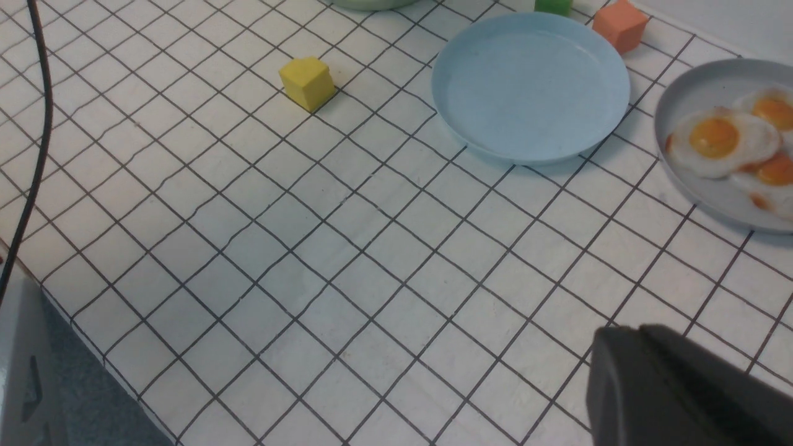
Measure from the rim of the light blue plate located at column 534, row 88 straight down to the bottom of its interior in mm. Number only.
16
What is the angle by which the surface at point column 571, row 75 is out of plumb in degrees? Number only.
89
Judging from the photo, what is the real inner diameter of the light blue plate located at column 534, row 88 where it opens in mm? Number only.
173
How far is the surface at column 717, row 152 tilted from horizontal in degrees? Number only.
28
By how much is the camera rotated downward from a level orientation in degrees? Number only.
59
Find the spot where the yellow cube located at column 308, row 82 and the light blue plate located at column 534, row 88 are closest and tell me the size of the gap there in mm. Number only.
100
